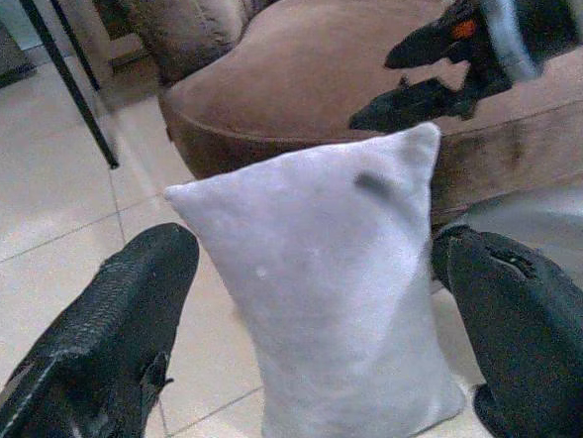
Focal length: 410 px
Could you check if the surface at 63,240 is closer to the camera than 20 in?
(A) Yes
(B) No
(B) No
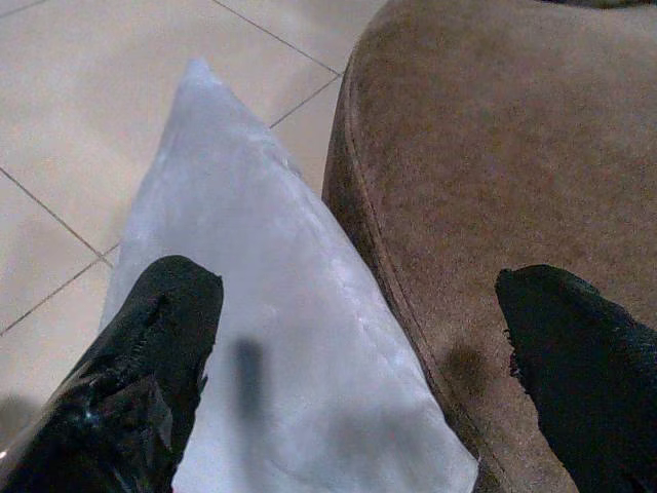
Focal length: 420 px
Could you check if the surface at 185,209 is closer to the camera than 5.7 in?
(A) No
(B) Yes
(A) No
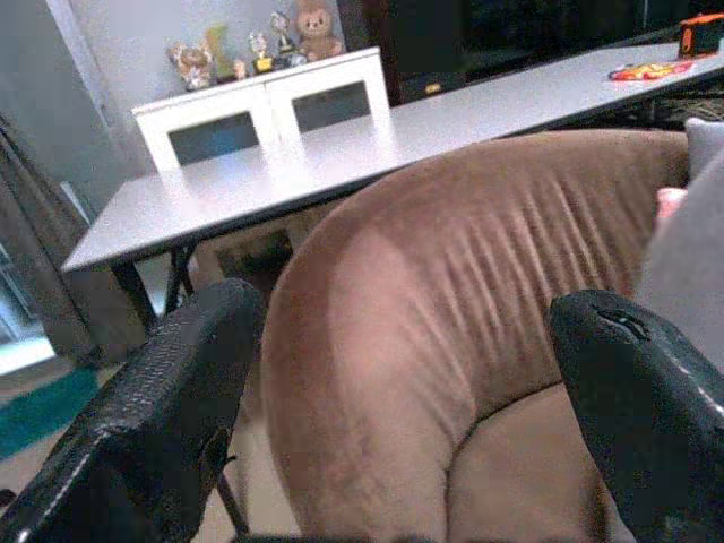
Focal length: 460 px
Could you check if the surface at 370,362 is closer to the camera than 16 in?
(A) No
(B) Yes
(A) No
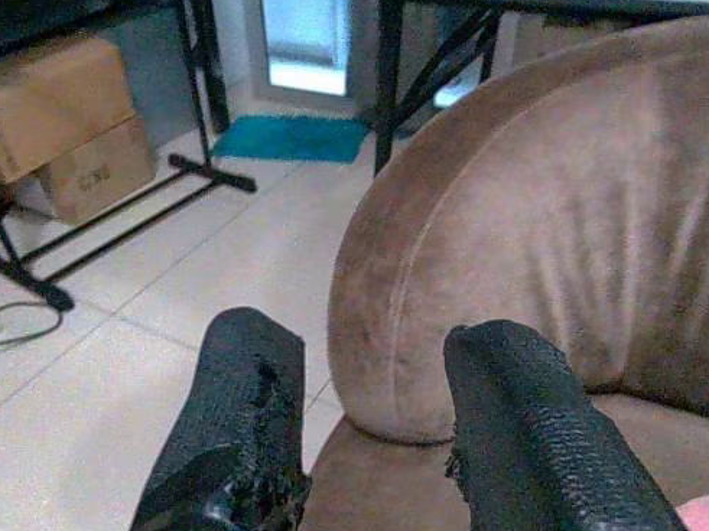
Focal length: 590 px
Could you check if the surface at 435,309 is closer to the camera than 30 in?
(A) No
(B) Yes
(B) Yes
